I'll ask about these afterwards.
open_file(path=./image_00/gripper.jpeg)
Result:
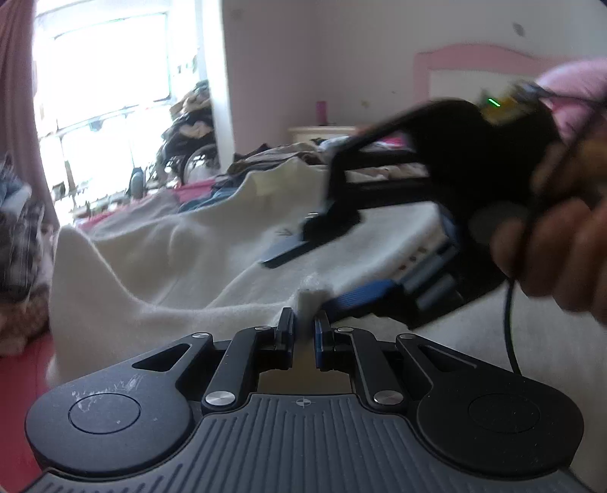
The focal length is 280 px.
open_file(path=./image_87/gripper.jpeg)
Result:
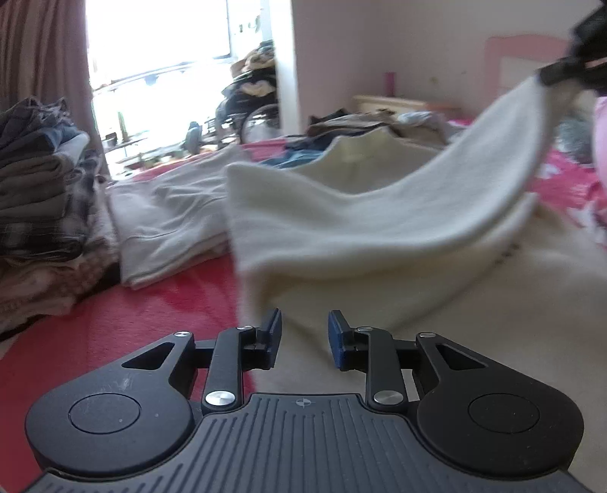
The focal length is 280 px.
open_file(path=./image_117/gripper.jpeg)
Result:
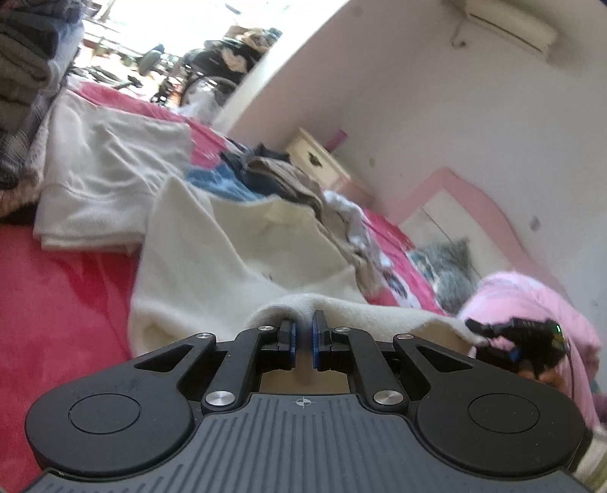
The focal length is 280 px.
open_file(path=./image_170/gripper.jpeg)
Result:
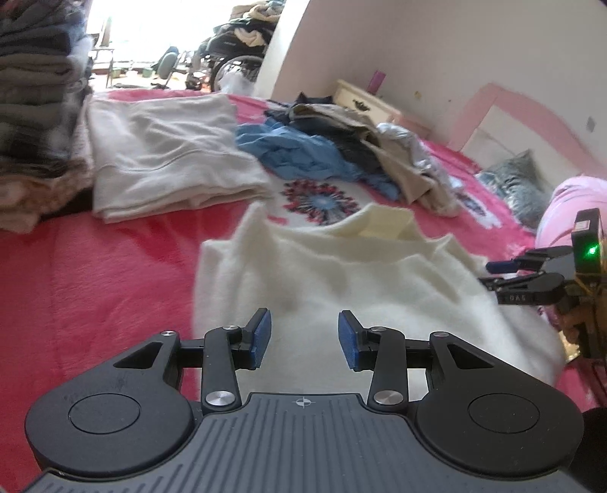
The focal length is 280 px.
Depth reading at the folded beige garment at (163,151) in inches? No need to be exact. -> 13 inches
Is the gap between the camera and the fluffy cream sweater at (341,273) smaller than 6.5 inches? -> no
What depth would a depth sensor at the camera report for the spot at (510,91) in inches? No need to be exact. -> 42 inches
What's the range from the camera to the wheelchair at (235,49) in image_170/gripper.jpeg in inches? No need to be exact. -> 63 inches
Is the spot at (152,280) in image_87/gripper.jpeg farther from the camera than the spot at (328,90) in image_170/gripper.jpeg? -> no
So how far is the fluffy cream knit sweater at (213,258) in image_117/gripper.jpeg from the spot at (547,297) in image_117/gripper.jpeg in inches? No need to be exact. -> 43 inches
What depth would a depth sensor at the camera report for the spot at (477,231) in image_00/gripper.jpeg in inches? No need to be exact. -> 5 inches
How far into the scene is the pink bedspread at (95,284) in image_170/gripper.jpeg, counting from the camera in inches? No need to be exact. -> 7 inches
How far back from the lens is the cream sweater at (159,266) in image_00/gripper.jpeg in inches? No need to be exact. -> 12 inches
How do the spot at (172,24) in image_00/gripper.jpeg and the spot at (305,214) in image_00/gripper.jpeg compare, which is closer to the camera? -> the spot at (305,214) in image_00/gripper.jpeg
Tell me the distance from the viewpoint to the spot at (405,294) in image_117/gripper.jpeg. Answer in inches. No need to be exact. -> 35 inches
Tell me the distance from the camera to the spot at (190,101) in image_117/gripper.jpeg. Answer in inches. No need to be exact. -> 65 inches
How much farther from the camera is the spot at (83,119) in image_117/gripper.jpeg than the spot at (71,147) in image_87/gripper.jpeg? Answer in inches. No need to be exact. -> 3 inches
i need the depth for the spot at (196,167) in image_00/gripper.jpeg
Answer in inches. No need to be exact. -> 77 inches
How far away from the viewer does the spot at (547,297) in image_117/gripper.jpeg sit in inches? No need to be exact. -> 29 inches
